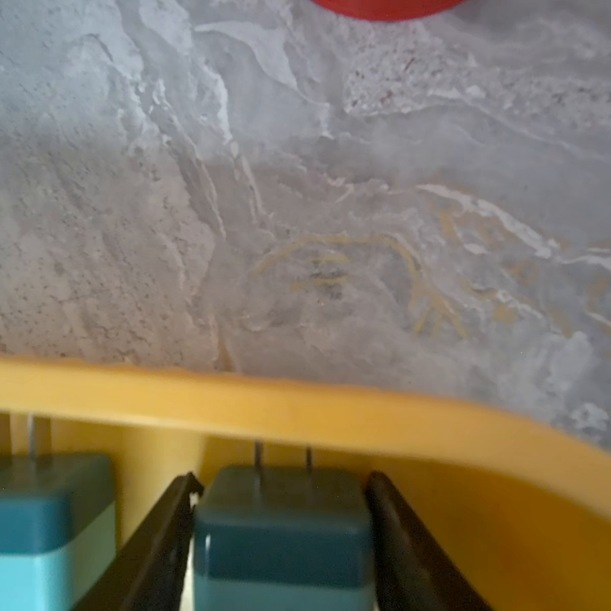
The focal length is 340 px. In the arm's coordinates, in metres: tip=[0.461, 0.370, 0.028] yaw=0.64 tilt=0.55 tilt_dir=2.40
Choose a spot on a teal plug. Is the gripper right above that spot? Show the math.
Teal plug: at (284, 528)
Spot straight below the gripper: (288, 497)
Gap right in the image ≈ 0.002 m
Gap up in the image ≈ 0.004 m
Image right, in the arm's axes = (cos(yaw), sin(yaw)) = (cos(0.64), sin(0.64)) = (0.802, 0.597)
Image up, in the arm's axes = (-sin(yaw), cos(yaw)) = (-0.597, 0.802)
Move = gap right * image right + gap up * image up = 0.002 * (0.802, 0.597) + 0.004 * (-0.597, 0.802) = (-0.001, 0.004) m
New position = tip + move = (0.461, 0.370) + (-0.001, 0.004) = (0.460, 0.374) m
Length of the move = sqrt((-0.001)^2 + 0.004^2) = 0.004 m
Lined up (within 0.02 m)? 0.004 < 0.02, so yes
